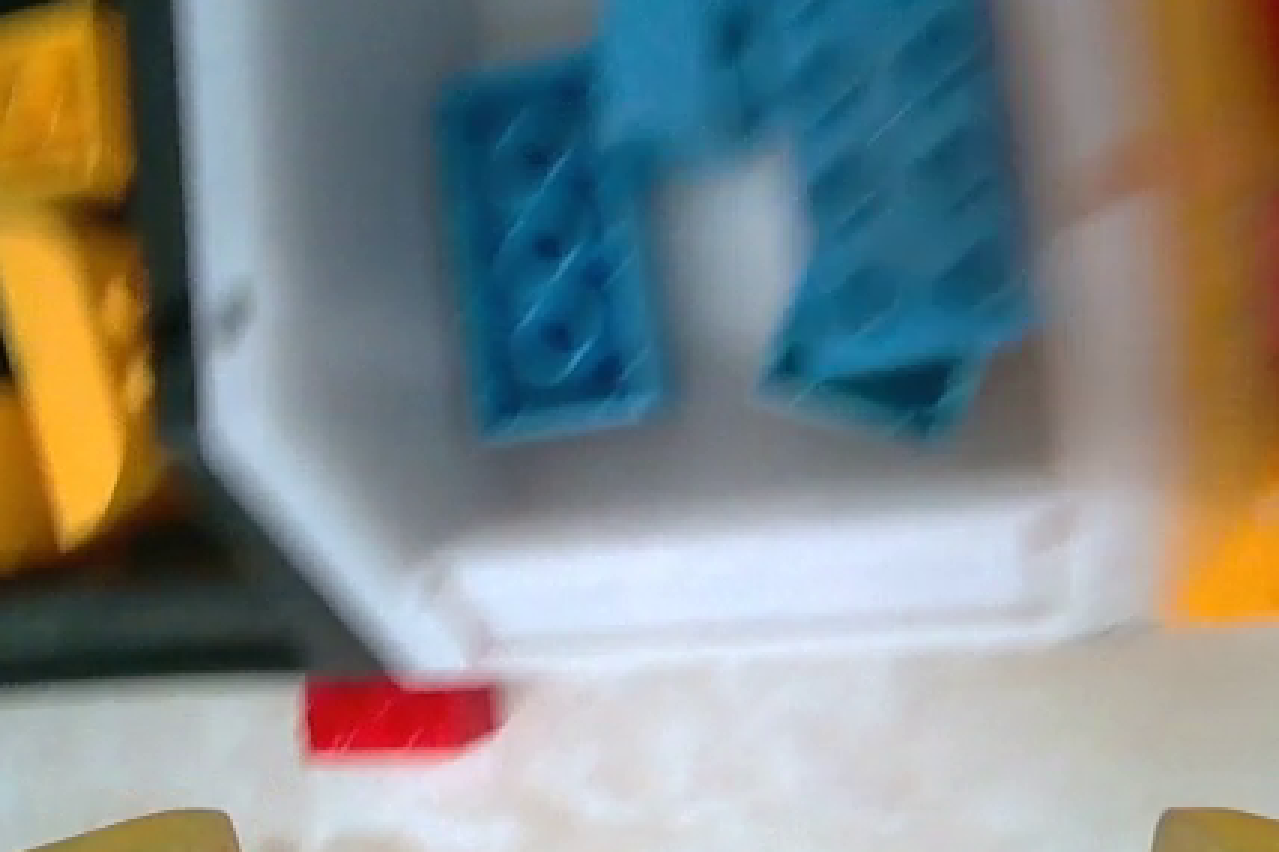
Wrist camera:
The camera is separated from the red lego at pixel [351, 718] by 0.214 m.
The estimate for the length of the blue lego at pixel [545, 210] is 0.064 m.
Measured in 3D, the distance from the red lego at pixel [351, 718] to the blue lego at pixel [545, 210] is 0.098 m.
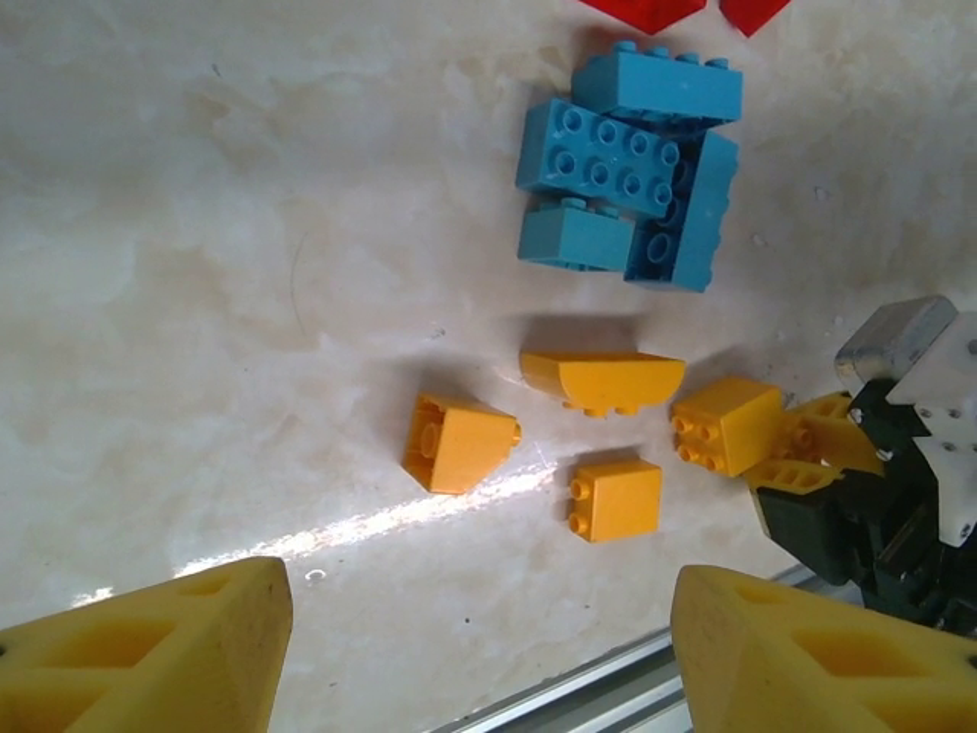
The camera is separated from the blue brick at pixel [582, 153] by 0.232 m.
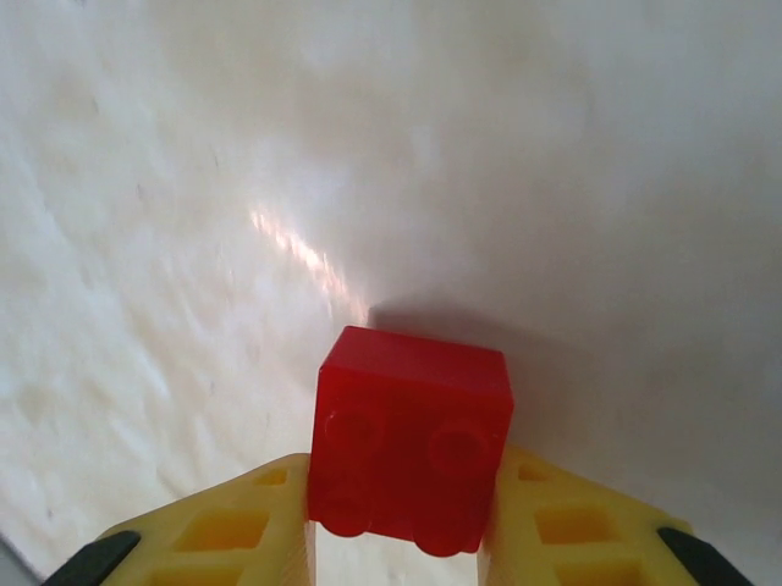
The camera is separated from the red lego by 0.076 m.
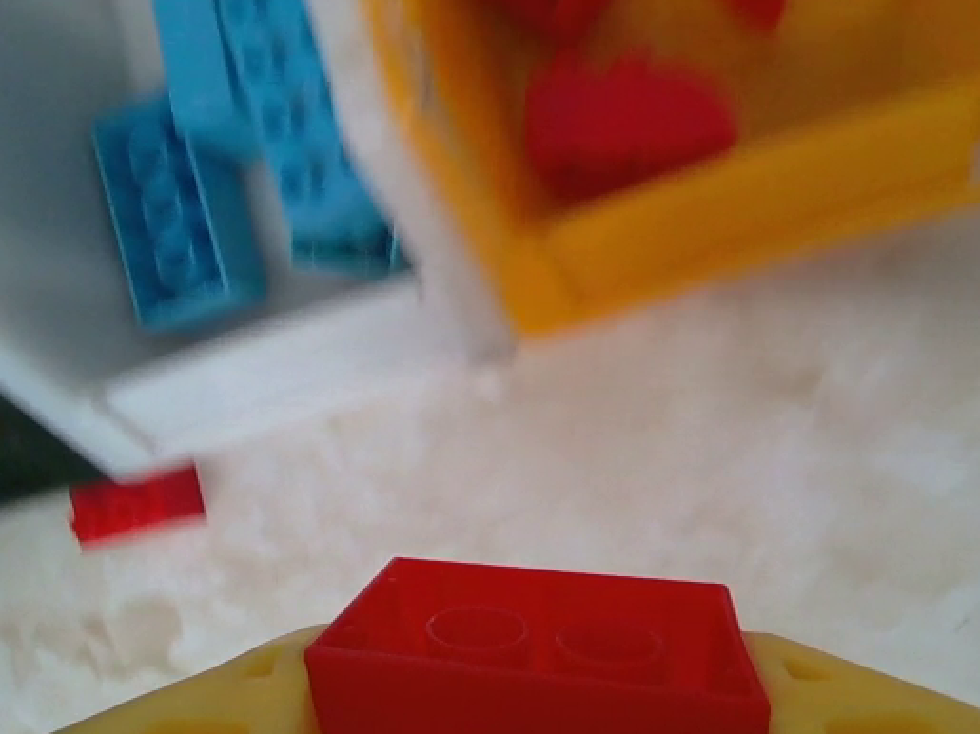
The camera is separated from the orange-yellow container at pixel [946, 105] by 0.144 m.
